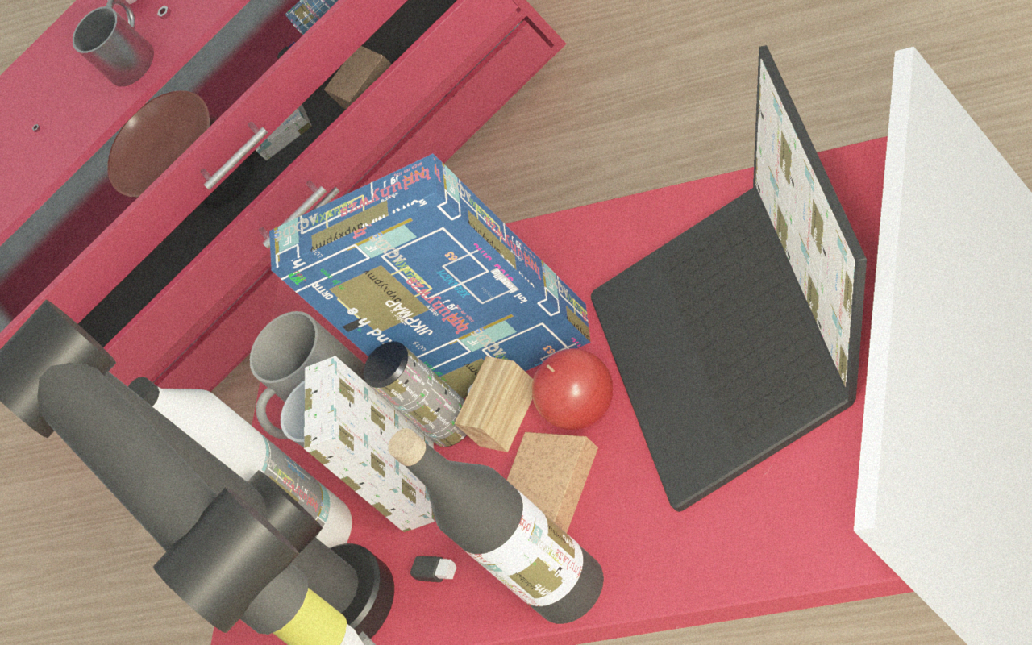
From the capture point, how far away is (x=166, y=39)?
16.130ft

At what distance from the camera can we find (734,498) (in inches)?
133.94

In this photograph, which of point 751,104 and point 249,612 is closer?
point 249,612

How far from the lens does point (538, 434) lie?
11.635 feet

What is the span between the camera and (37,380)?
3.180m

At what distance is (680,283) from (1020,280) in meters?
0.338

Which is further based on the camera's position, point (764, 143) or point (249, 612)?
point (764, 143)

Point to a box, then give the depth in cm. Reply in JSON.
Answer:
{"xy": [360, 442], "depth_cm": 351.3}

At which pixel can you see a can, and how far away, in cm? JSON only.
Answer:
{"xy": [415, 392], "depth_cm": 356.2}

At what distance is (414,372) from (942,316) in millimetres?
542

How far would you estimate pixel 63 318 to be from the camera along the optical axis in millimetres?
3184

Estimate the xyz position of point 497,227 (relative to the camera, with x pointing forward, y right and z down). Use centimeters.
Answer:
(350.6, -1.8, -9.3)

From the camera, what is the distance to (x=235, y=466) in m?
3.514

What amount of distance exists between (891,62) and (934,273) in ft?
4.937

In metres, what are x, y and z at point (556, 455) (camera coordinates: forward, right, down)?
(3.519, 0.040, 0.131)

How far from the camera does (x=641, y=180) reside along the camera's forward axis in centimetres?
497.2

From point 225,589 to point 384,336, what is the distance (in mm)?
598

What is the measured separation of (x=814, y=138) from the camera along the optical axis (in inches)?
190.42
